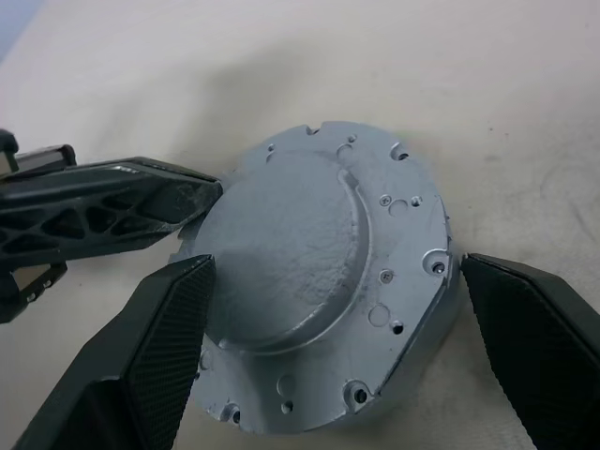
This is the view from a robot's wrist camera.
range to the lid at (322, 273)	8.9 centimetres
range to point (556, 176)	10.6 centimetres
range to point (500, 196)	11.1 centimetres
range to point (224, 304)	10.9 centimetres
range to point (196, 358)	8.3 centimetres
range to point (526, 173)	11.0 centimetres
